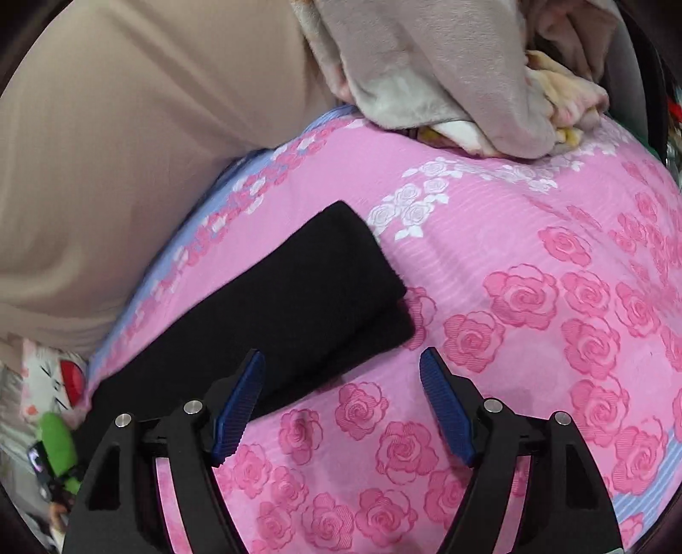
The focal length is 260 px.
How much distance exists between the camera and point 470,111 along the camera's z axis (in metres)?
0.20

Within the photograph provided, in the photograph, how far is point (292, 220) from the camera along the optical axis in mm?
260

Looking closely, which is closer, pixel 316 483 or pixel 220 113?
pixel 316 483

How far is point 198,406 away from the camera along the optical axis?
0.227 feet

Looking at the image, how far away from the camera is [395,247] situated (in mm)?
178

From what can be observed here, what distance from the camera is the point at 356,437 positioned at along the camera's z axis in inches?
5.08

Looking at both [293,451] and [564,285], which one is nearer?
[564,285]

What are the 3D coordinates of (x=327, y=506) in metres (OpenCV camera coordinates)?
(-0.008, 0.124, 0.111)

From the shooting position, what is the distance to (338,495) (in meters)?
0.11

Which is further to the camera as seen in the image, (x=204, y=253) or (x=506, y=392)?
(x=204, y=253)

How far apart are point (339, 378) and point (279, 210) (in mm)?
205

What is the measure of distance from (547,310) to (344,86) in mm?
349

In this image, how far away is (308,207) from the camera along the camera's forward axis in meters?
0.26

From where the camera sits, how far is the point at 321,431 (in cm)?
14.1

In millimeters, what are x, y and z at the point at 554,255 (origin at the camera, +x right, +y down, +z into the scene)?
(127, -19, 119)

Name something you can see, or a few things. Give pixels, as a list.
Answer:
- hem (384, 290)

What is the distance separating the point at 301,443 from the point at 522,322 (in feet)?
0.48

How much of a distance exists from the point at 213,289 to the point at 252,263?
6.7 centimetres
